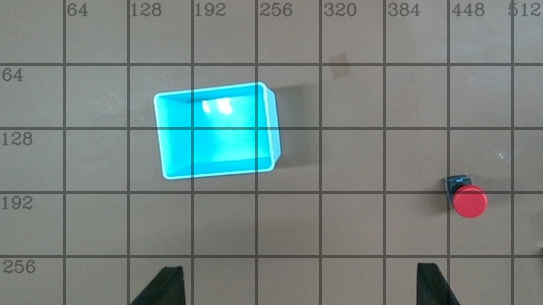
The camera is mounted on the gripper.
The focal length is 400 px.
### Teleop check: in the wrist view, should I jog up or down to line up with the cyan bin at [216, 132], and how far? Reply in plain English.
The TCP, moving up or down in the tool frame to center on the cyan bin at [216, 132], needs to go 1.8 cm up.

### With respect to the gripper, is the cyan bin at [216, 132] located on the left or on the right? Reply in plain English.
From the hand's current position, the cyan bin at [216, 132] is to the left.

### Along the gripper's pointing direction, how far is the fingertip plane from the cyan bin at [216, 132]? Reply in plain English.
The cyan bin at [216, 132] lies ahead of the gripper tips, along the gripper axis, by 39.4 cm.

